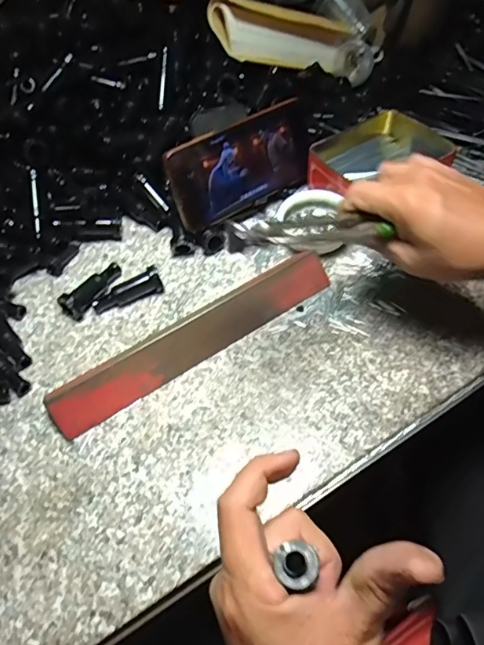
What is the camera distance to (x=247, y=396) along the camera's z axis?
38.2 centimetres

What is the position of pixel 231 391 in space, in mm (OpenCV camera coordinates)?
(-9, 56, 386)

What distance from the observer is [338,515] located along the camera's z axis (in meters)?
0.506

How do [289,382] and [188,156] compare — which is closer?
[289,382]

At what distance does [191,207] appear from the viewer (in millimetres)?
462

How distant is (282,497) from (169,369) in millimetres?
136

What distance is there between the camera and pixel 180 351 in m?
0.398

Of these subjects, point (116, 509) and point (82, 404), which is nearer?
point (116, 509)

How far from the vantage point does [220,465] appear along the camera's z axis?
1.144 feet

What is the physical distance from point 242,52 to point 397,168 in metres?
0.304

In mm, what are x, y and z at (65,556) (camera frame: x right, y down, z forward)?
(-118, 156, 319)

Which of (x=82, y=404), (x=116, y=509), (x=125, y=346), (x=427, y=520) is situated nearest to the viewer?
(x=116, y=509)

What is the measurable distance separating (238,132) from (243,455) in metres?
0.300

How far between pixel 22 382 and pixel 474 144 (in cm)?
52.0

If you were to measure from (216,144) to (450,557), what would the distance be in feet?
1.506

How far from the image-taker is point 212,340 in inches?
16.14

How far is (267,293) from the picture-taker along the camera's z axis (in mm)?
425

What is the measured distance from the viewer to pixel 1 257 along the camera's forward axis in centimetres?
46.3

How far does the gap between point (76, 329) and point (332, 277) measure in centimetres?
24.2

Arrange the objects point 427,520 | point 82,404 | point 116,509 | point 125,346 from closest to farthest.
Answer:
point 116,509
point 82,404
point 125,346
point 427,520

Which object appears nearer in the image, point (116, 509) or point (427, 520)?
point (116, 509)

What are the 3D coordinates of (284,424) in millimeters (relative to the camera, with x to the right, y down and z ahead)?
(32, 78, 364)

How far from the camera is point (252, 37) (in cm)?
57.6
